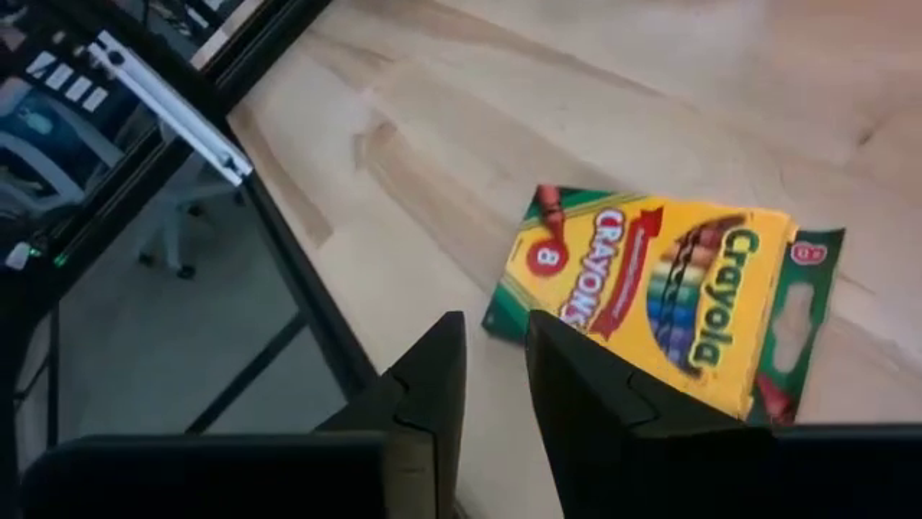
[request] How close are the fingertips to the black frame rail seen at x=288, y=260, distance-wise?
[reply] 22.2 cm
